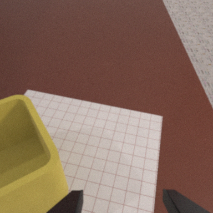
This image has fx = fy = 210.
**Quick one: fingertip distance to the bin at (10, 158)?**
19.0cm

